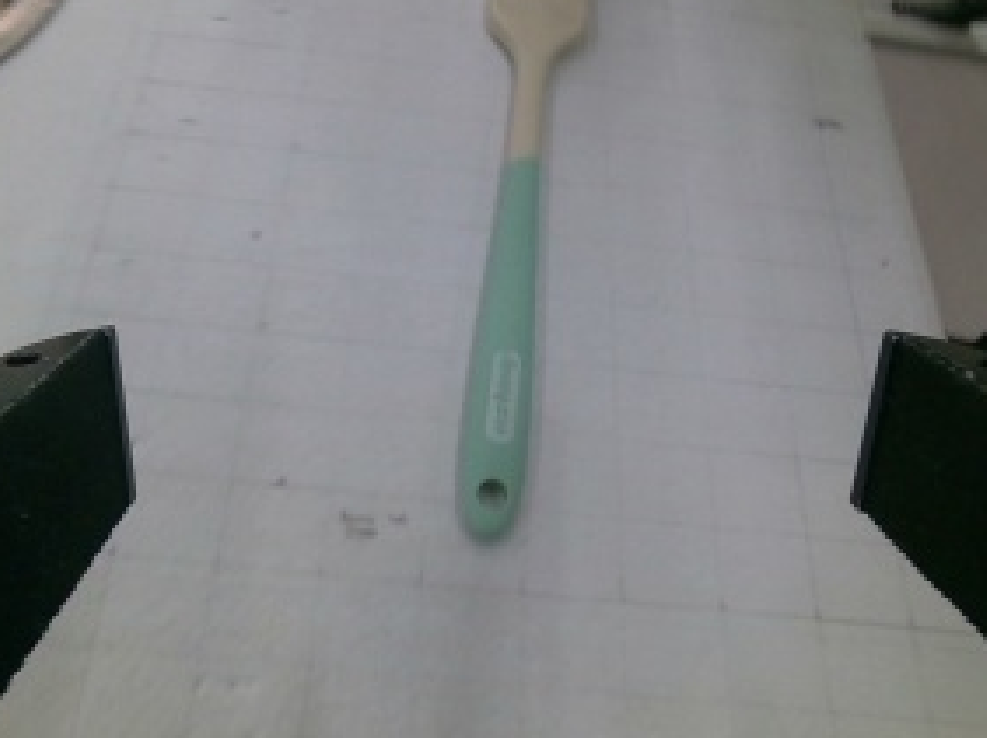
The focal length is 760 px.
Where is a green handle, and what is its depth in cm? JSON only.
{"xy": [502, 362], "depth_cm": 19.9}
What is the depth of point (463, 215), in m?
0.221
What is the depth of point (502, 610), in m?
0.175
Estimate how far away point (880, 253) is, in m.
0.228
